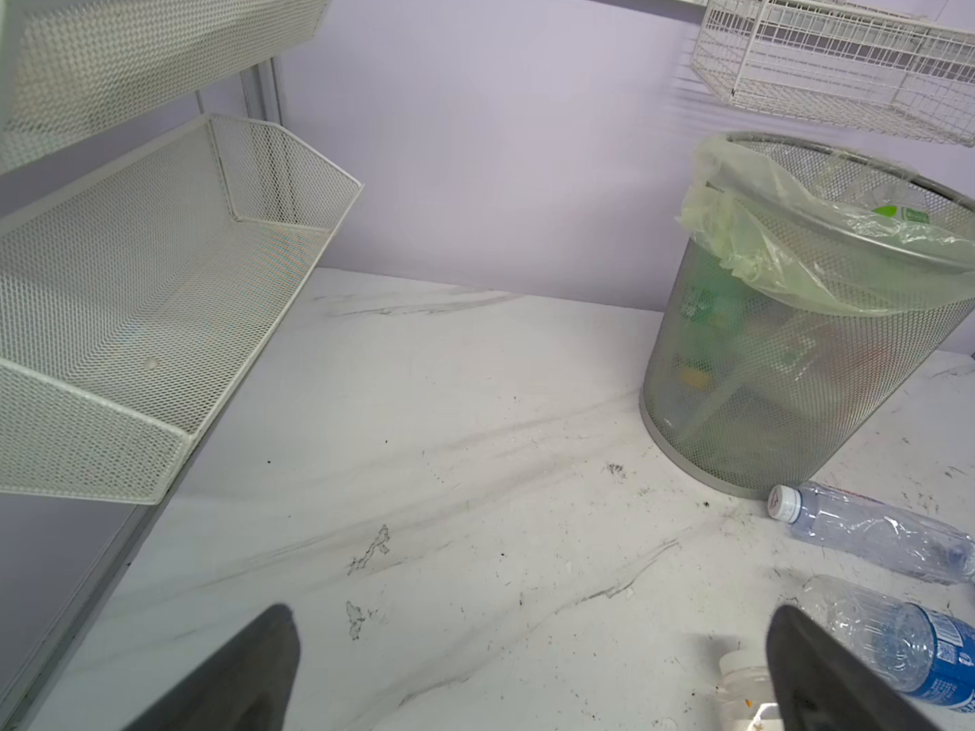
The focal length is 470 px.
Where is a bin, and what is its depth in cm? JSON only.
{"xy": [818, 298], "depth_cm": 33.9}
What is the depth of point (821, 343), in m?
0.369
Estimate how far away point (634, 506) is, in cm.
47.2
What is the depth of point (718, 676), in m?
0.370
